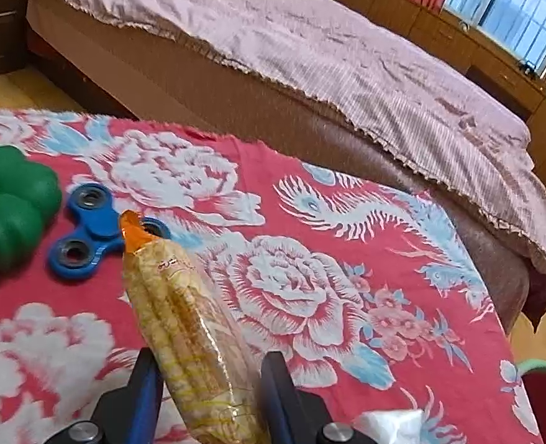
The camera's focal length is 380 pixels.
Looking at the point at (446,197) and the point at (332,64), the one further back is the point at (332,64).
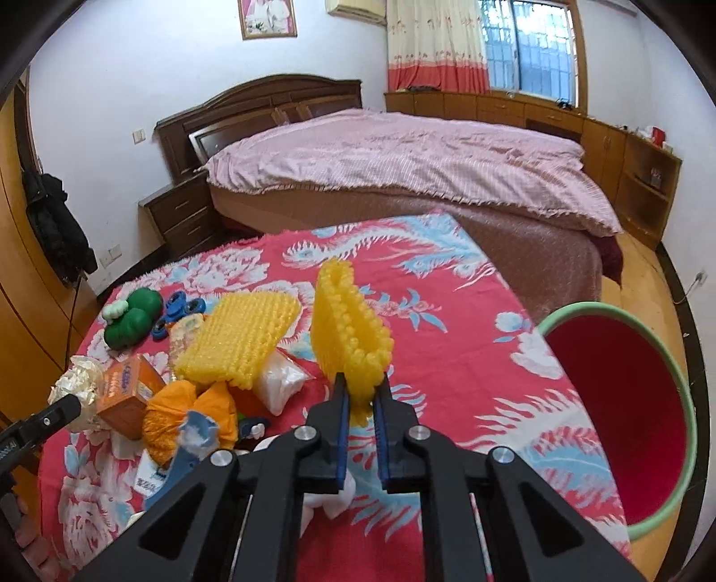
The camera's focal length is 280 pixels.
Looking at the point at (208,209) and the point at (477,211), the one further back is the point at (208,209).
